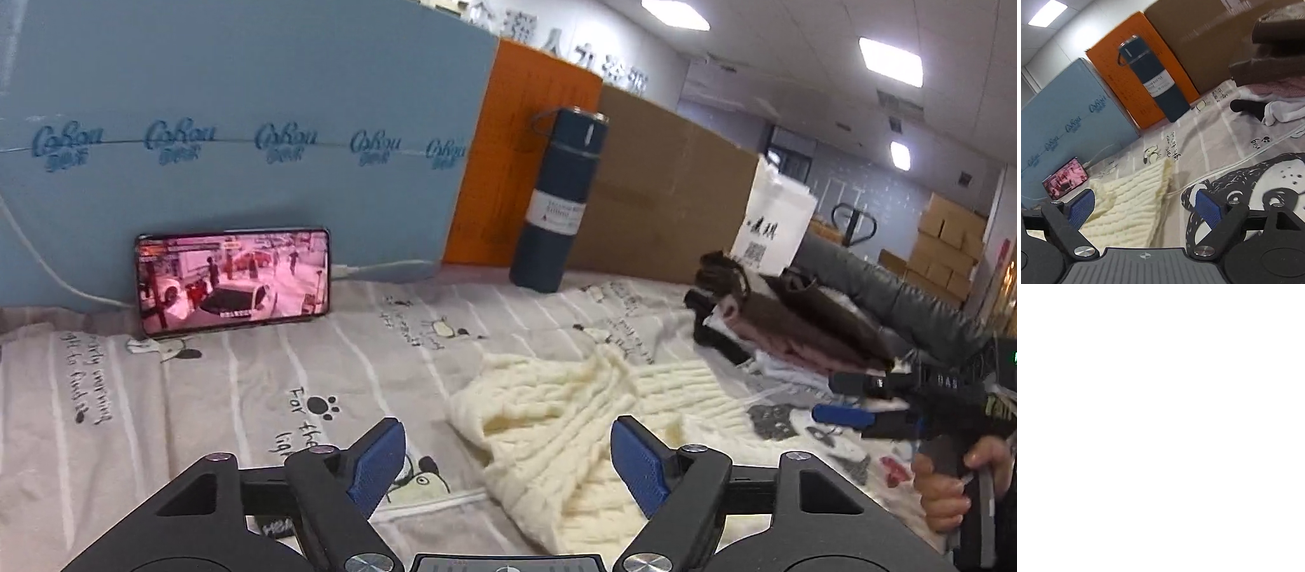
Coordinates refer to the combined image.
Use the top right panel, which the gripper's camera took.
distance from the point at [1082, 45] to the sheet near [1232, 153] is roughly 4347 mm
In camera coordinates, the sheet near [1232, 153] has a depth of 250 mm.
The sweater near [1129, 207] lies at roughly 256 mm from the camera.
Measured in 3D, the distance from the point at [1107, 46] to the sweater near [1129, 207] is 437 mm.
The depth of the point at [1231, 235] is 65 mm.
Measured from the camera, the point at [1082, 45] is 3671 mm away.
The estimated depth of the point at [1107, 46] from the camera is 498 mm.
